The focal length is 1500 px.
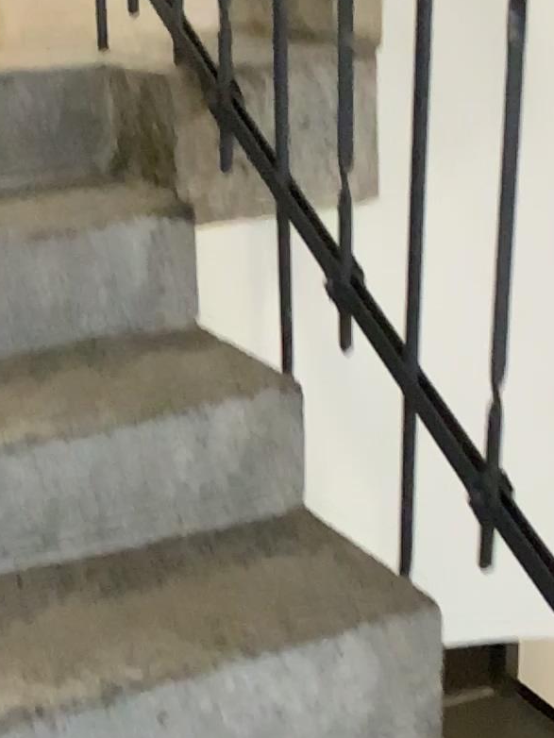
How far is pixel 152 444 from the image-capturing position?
1630 millimetres

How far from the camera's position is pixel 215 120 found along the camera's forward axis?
6.15ft

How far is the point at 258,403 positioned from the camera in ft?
5.64

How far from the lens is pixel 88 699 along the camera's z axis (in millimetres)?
1348

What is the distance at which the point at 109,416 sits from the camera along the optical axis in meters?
1.65

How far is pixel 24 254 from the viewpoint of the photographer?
1844mm

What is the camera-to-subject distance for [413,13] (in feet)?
6.34

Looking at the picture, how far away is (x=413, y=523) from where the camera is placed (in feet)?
7.46

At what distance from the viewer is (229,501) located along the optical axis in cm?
169
